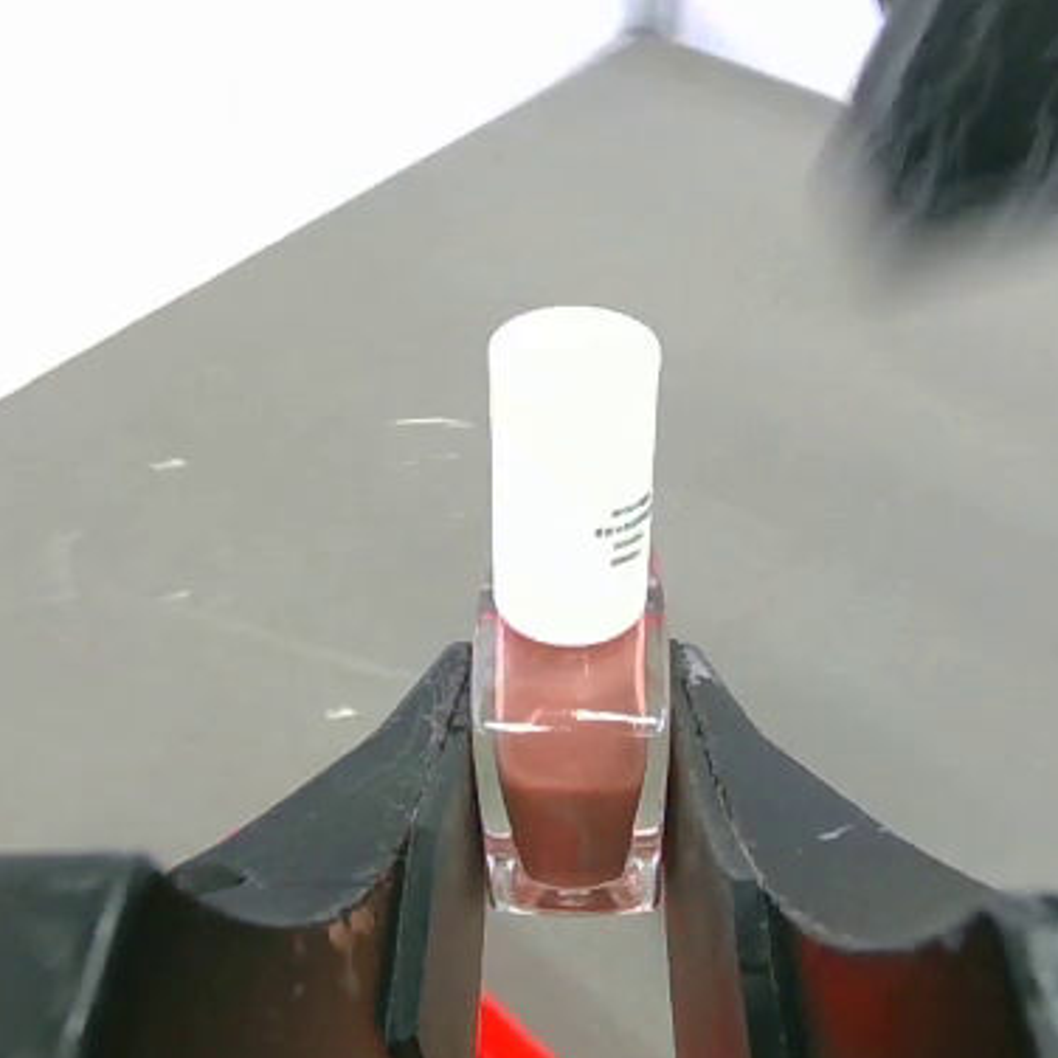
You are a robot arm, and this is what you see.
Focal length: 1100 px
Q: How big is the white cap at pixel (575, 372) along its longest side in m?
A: 0.033 metres.
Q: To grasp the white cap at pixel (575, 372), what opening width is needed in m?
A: 0.015 metres.
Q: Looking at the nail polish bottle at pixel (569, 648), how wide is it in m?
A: 0.019 metres.
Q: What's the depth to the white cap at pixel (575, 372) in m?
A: 0.095 metres.
